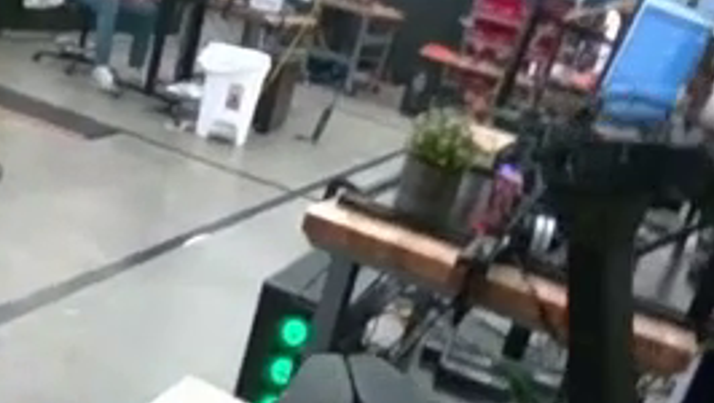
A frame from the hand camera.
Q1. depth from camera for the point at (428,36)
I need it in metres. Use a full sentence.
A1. As far as I can tell, the point at (428,36) is 5.5 m from the camera.

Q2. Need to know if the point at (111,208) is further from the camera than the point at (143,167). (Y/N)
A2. N.

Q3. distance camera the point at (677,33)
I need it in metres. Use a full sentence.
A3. The distance between the camera and the point at (677,33) comes out to 3.2 m.

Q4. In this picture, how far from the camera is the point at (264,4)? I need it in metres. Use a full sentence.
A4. The point at (264,4) lies at roughly 5.6 m from the camera.

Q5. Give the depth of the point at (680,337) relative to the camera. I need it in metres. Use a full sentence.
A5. The camera depth at the point at (680,337) is 1.8 m.

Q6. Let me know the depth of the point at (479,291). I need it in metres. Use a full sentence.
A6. The distance between the camera and the point at (479,291) comes out to 1.8 m.

